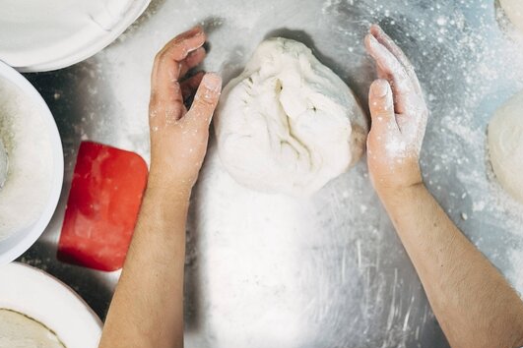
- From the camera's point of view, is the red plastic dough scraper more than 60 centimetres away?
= yes
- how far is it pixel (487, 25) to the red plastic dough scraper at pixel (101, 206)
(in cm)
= 49.5
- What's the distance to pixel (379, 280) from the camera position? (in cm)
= 83.6
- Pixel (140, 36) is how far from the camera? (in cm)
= 82.6
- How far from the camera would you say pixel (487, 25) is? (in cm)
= 84.0
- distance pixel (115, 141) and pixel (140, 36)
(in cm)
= 12.4
